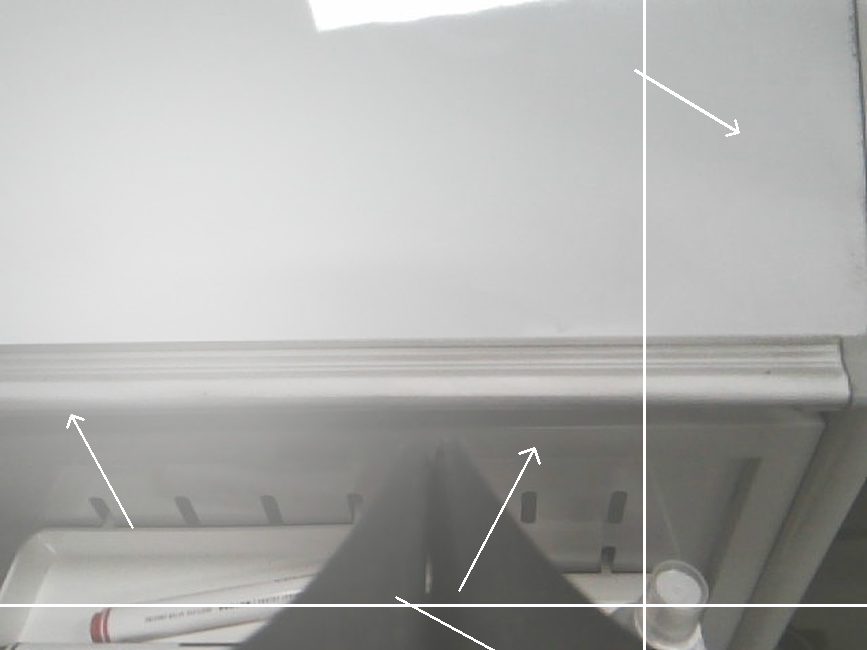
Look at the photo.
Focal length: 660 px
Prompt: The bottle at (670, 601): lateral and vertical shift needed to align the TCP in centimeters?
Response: Shift it 8.1 cm to the right and 10.5 cm down.

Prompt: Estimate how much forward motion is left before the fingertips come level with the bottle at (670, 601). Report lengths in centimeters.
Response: That'd be 8.2 cm.

